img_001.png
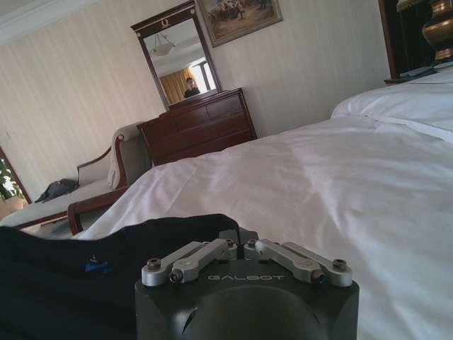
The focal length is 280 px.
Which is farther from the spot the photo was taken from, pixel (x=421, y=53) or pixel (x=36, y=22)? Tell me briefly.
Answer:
Pixel (x=36, y=22) lies farther out.
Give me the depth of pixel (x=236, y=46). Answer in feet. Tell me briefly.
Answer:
It's roughly 10.1 feet from the lens.
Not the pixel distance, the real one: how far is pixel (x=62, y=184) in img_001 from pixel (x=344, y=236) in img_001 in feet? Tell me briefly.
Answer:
12.1 feet or so.
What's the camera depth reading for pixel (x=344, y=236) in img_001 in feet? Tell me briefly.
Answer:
The camera is 1.4 feet from pixel (x=344, y=236) in img_001.
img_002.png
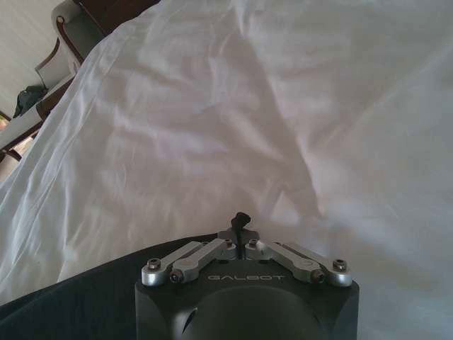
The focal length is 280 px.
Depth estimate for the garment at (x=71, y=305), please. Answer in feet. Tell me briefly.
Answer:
Roughly 0.8 feet.
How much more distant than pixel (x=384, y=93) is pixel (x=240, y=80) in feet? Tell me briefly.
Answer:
0.5 feet.
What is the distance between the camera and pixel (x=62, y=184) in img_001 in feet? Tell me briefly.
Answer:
I'd estimate 11.2 feet.
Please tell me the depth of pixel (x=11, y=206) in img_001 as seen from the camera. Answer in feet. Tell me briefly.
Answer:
I'd say 15.5 feet.
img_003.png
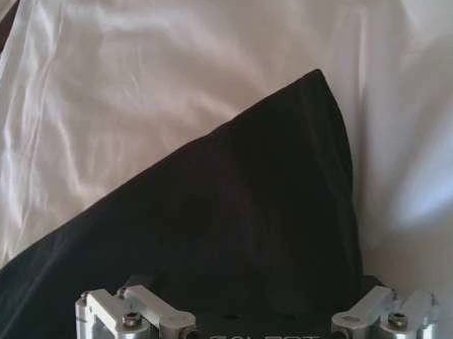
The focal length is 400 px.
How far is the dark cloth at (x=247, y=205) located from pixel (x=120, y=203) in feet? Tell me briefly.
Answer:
It's about 0.3 feet.
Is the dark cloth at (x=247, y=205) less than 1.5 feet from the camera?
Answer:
yes
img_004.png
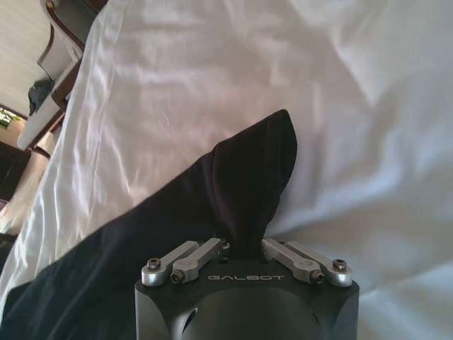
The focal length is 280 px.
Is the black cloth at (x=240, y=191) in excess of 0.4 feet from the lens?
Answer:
yes
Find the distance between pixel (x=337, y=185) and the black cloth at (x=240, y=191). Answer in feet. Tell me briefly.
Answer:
Approximately 0.2 feet.
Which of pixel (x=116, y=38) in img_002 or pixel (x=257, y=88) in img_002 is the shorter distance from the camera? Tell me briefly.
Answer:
Pixel (x=257, y=88) in img_002, by the look of it.
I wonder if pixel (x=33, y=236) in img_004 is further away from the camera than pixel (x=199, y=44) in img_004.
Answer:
yes
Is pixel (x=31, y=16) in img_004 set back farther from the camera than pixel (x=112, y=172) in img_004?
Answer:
yes
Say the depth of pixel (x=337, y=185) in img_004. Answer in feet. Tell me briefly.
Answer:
About 0.7 feet.
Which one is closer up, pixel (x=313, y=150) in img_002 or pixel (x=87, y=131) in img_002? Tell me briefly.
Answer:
Pixel (x=313, y=150) in img_002 is closer.
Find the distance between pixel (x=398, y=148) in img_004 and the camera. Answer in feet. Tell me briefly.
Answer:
Depth: 0.6 feet.
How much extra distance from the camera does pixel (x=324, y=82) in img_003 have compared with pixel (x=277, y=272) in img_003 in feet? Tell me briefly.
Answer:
Something like 0.1 feet.
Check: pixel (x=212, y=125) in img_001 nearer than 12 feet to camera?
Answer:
yes
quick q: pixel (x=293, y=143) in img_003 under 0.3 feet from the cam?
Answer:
no
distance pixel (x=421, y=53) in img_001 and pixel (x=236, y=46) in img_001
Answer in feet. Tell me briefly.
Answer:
It's about 6.2 feet.
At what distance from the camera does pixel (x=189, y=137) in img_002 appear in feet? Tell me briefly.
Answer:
Roughly 1.2 feet from the viewpoint.
